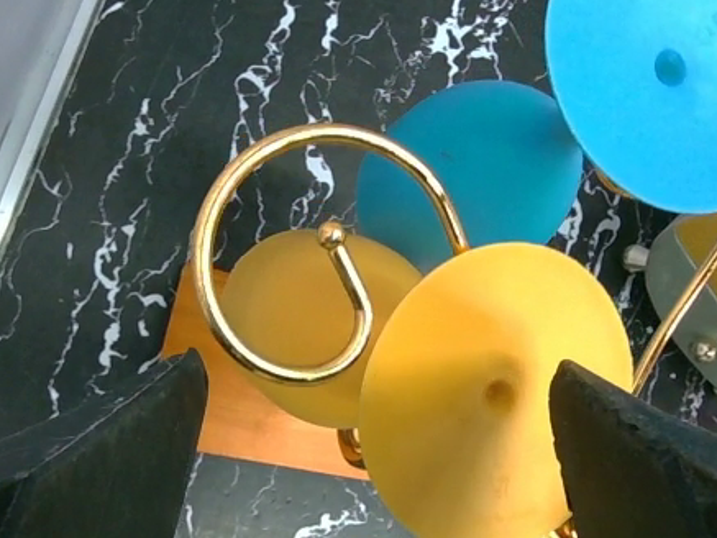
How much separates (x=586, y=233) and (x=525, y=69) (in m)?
0.149

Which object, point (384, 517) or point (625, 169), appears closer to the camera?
point (625, 169)

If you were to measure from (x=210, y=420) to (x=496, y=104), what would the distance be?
29.4cm

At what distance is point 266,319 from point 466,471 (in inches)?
4.38

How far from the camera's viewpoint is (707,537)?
75 mm

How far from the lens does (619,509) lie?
10.2 centimetres

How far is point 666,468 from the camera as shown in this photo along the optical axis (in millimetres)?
86

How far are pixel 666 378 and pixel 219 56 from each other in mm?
460

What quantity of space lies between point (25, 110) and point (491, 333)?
390 mm

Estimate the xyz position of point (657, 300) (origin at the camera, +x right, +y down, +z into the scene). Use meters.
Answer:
(0.247, 0.027, 0.521)

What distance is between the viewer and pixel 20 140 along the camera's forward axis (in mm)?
424

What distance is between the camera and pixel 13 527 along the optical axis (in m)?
0.075

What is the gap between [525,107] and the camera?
21.5 centimetres

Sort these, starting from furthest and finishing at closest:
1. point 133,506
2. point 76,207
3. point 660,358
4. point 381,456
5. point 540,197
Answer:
point 660,358 > point 76,207 > point 540,197 > point 381,456 > point 133,506

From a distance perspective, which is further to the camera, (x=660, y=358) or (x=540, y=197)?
(x=660, y=358)

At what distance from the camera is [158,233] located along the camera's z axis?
445 mm

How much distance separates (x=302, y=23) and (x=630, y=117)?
1.255 ft

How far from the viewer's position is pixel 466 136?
8.83 inches

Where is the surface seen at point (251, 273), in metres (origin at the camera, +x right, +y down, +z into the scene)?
(-0.041, 0.002, 0.253)

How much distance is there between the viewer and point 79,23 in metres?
0.442

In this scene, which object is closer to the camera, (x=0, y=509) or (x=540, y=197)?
(x=0, y=509)

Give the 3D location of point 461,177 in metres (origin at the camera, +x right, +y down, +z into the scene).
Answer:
(0.036, -0.032, 0.224)

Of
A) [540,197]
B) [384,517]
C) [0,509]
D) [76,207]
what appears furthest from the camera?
[384,517]
